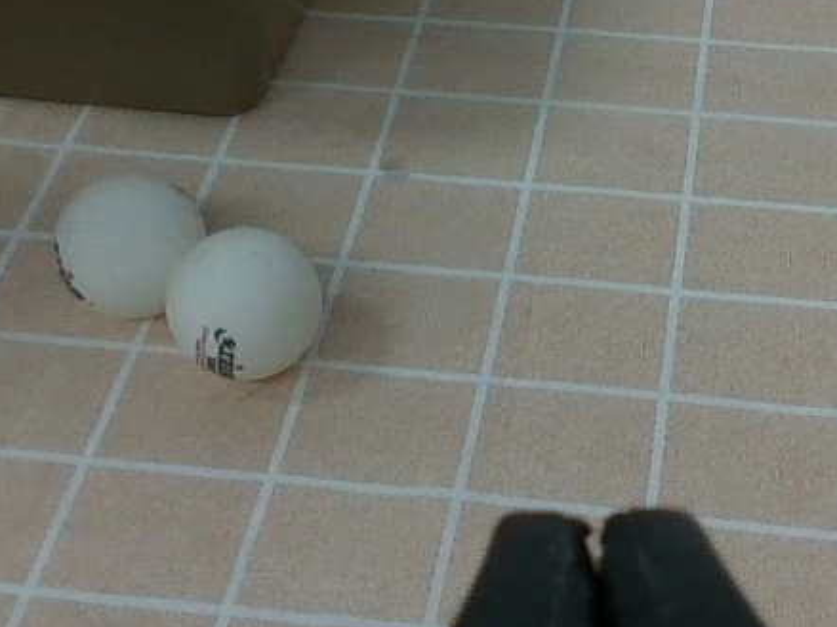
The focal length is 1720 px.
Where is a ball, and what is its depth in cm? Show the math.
Location: (243, 286)
Opposite edges: (192, 251), (298, 357)
Size in pixels = √((298 − 192)² + (357 − 251)²) = 150 px
Physical size ≈ 3.8 cm
Distance from the camera = focal length × physical size ÷ size in pixels = 1720 × 3.8 ÷ 150 = 43.6 cm
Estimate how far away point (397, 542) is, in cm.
42.2
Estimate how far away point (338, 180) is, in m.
0.521
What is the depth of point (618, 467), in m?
0.438
